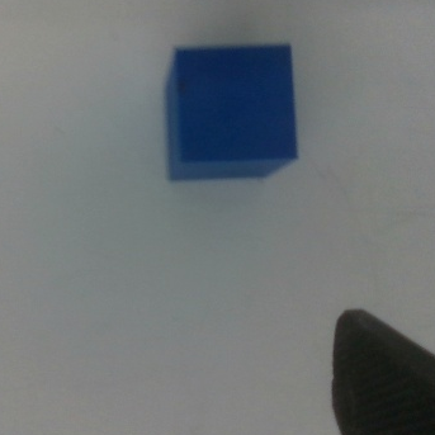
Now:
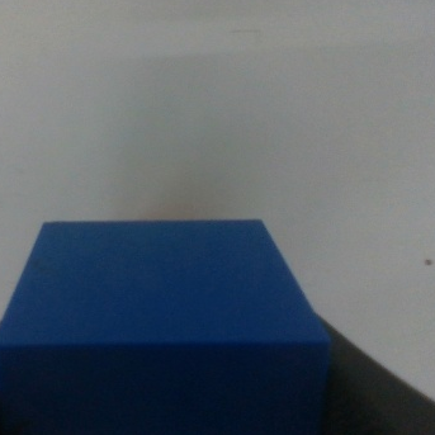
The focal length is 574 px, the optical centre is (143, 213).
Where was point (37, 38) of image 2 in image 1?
out of view
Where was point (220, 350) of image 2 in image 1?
moved
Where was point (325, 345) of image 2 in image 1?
on the gripper
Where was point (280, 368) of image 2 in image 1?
on the gripper
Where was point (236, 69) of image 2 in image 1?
out of view
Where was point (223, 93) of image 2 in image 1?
out of view
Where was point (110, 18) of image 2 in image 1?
out of view
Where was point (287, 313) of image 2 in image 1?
on the gripper
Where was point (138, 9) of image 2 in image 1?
out of view
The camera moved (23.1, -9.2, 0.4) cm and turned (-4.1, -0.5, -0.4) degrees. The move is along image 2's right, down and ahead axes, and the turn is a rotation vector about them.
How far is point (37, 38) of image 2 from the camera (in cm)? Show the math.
Match in image 1: out of view, so can't triangulate
Depth ~ 29.9 cm
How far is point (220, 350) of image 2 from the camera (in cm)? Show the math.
Match in image 1: it moved, so can't triangulate
Depth ~ 10.3 cm
